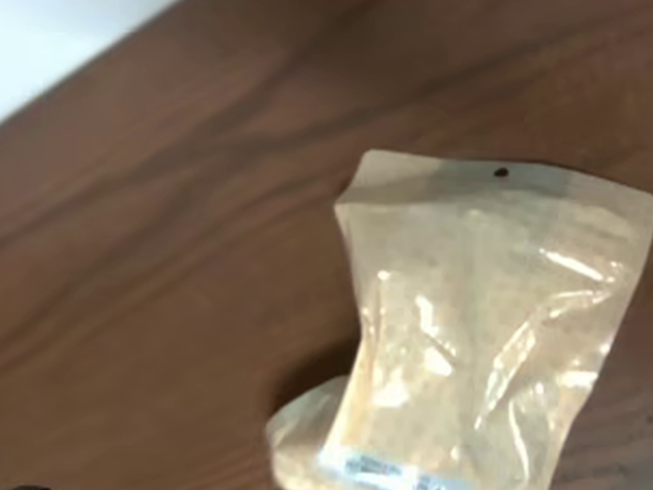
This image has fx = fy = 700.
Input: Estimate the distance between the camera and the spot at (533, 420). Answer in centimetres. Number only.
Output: 31.0
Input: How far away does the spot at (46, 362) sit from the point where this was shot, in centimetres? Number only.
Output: 47.1
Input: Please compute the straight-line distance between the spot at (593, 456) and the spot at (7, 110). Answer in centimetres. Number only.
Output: 42.9
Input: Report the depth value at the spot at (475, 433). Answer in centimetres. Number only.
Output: 30.9
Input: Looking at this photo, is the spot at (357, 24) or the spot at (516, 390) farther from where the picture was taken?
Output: spot at (357, 24)
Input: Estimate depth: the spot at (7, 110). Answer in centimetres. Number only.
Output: 49.4
